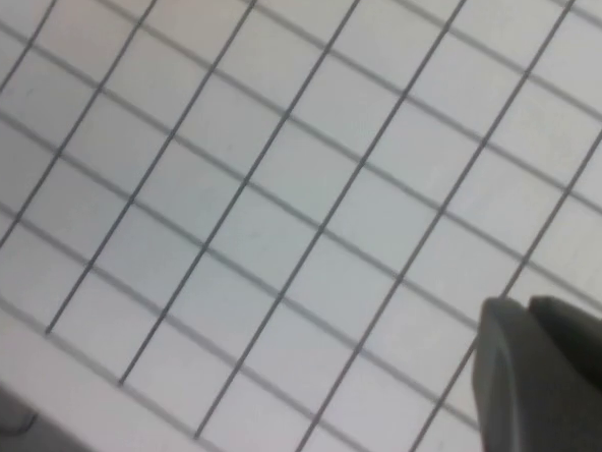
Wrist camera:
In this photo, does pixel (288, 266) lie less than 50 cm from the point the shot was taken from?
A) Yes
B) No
A)
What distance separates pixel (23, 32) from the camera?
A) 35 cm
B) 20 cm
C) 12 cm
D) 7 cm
A)
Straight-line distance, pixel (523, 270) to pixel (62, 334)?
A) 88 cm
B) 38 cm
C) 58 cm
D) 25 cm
D)
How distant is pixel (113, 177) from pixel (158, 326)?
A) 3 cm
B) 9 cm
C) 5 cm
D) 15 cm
B)
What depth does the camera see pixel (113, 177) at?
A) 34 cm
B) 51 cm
A)
